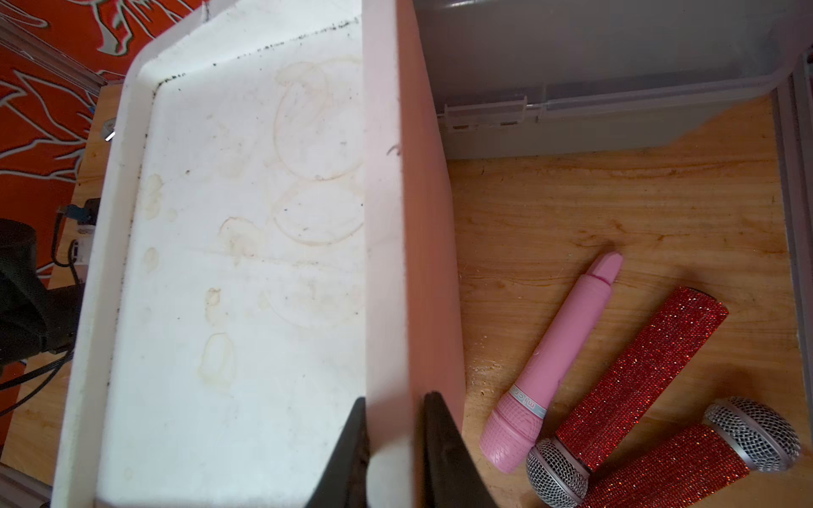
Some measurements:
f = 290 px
To bring the fingertips to the pink microphone located at 515,420, the gripper must move 111 mm right, 178 mm down and 118 mm forward.
Measured against the claw, the red glittery cylinder located at 690,316 lies right.
To be level with the red glittery cylinder located at 690,316, the gripper must still advance 145 mm.
